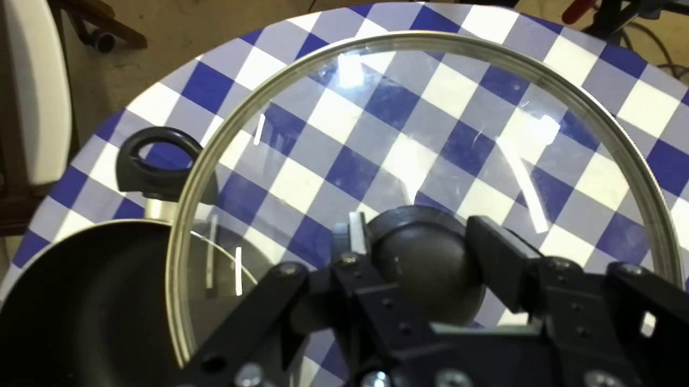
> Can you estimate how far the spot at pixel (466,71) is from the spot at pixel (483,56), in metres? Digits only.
0.011
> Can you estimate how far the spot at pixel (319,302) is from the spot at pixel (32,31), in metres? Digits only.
0.914
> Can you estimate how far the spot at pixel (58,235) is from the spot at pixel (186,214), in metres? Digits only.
0.294
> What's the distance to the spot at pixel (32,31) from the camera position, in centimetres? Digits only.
73.9
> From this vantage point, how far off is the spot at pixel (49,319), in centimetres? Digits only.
36.8
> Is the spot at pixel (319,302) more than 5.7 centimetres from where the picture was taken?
Yes
